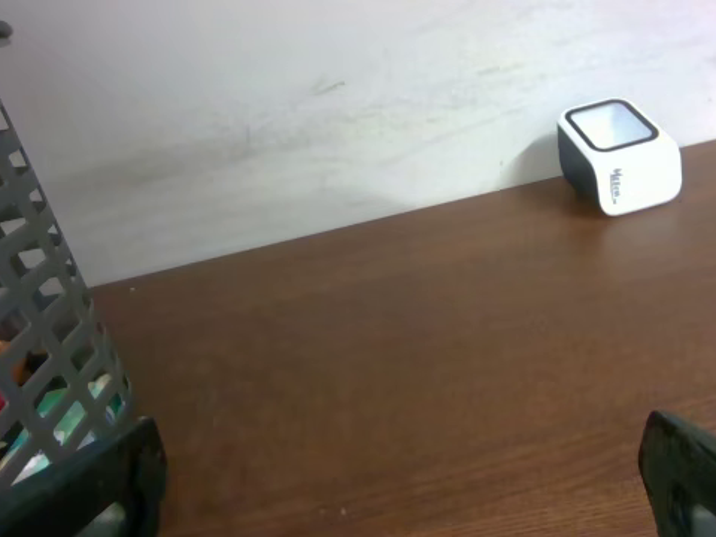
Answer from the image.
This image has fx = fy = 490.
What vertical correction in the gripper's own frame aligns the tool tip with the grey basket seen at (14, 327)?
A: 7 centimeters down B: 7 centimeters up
A: 7 centimeters down
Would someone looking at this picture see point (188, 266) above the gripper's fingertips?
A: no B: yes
B: yes
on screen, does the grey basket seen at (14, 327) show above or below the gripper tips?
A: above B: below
A: above
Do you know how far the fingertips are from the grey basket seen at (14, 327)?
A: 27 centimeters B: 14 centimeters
A: 27 centimeters
